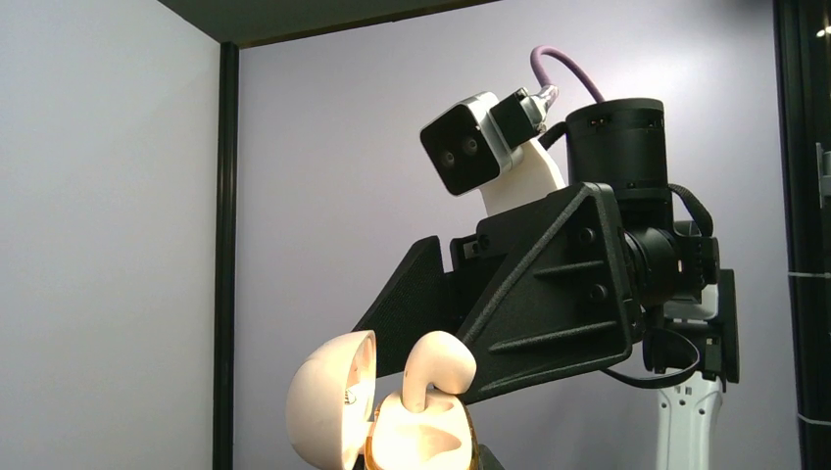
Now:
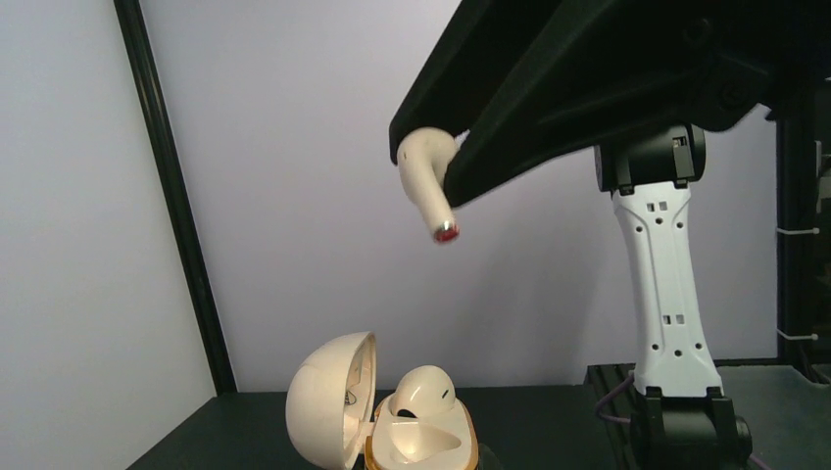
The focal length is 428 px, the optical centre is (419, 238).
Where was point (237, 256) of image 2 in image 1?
[266, 349]
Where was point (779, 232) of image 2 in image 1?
[800, 418]
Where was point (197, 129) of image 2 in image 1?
[258, 230]
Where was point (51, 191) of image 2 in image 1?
[126, 270]
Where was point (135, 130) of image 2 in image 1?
[206, 224]
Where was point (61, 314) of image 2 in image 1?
[100, 384]
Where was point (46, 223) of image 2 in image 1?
[114, 298]
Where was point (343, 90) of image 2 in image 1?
[392, 218]
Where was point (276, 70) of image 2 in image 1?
[337, 192]
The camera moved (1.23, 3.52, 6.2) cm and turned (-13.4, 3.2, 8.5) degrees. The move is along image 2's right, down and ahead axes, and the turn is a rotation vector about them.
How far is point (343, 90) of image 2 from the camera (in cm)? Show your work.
In image 1: (392, 218)
Lens distortion: small
Without the rotation = (392, 218) rotated by (13.4, -3.2, -8.5) degrees = (356, 121)
Disparity in y = 121 - 90 = 31 px
Pixels from centre = 121 - 238 = -117 px
Depth = (focal length × move down - pixels from centre × move ahead) / disparity = (428 × 3.52 - (-117) × 6.2) / 31 = (1506.56 - (-725.4)) / 31 = 2231.96 / 31 = 72.0 cm
